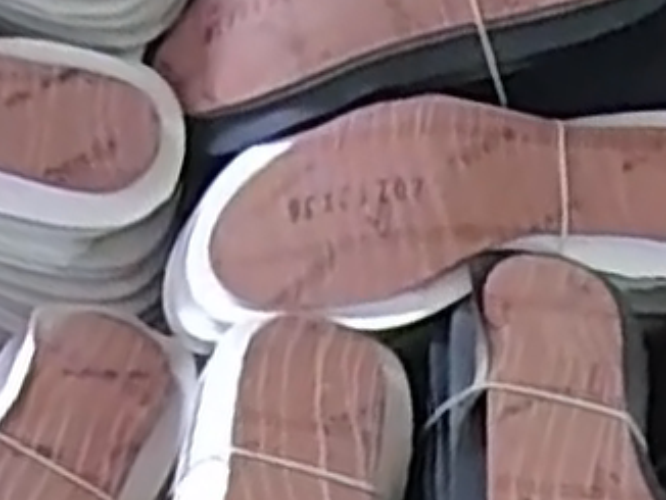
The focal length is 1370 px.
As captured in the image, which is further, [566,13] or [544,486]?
[566,13]

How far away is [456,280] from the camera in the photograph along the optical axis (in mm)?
507

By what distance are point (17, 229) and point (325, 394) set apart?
0.154 meters

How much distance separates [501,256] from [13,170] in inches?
7.46

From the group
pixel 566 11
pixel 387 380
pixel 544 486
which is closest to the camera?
pixel 544 486

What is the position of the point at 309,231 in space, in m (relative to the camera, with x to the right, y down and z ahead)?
(-0.009, -0.007, 0.519)

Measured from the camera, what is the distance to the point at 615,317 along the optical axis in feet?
1.622

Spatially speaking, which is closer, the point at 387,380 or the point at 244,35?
the point at 387,380

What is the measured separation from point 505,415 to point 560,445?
2.1 centimetres

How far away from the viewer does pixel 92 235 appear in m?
0.561

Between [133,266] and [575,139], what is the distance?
0.633 ft

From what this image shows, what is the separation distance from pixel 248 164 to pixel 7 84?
0.322 ft

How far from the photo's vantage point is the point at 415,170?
51.7 centimetres

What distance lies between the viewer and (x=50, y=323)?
0.530m

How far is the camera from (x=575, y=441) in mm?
451

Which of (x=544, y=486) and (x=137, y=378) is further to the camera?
(x=137, y=378)

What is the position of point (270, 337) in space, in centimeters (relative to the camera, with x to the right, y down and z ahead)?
(-2.2, 3.1, 48.8)

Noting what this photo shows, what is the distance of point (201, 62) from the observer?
57.1cm

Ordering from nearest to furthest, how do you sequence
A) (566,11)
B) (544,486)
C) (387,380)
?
(544,486) < (387,380) < (566,11)

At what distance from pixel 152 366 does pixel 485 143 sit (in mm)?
154

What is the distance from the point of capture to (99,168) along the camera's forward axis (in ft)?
1.785

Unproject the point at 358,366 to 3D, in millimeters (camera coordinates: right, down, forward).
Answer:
(9, 41, 488)

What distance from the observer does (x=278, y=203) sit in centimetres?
52.5
